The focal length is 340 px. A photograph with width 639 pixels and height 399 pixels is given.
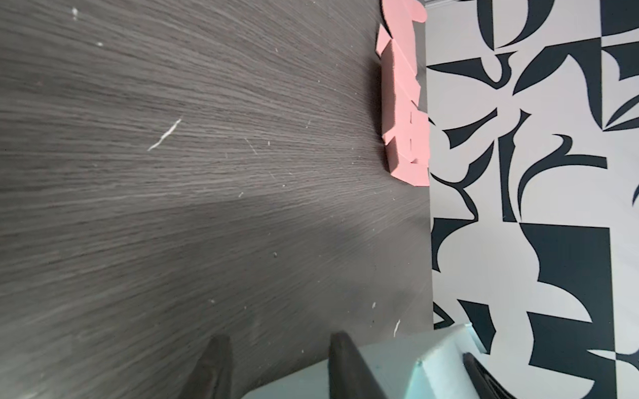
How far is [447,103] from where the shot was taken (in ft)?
2.571

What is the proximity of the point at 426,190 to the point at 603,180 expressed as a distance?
29.8 centimetres

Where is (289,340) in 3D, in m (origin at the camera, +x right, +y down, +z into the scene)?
(-0.023, 0.093, 0.255)

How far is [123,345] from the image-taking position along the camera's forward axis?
138 mm

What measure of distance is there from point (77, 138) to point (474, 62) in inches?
31.78

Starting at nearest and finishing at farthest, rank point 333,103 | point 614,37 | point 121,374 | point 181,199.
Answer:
point 121,374
point 181,199
point 333,103
point 614,37

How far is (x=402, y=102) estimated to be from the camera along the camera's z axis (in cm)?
53.8

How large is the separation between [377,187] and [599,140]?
1.672ft

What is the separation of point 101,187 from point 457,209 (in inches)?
30.37

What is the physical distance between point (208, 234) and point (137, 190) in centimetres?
4.8

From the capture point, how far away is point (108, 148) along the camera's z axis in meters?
0.125

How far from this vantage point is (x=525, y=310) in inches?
29.83

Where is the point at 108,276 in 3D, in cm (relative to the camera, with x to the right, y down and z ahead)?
(-8.4, 2.8, 12.9)

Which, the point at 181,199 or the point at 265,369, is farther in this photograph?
the point at 265,369

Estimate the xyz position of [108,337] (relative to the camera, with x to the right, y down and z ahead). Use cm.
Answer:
(-8.4, 5.1, 13.1)

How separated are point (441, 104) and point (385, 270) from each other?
473 millimetres

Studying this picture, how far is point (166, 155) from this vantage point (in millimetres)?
150

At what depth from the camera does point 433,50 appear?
30.96 inches

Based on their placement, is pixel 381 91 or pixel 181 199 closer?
pixel 181 199

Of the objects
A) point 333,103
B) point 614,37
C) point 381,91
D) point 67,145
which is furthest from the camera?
point 614,37

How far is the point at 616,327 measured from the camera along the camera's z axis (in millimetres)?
700

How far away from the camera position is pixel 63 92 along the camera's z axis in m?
0.109
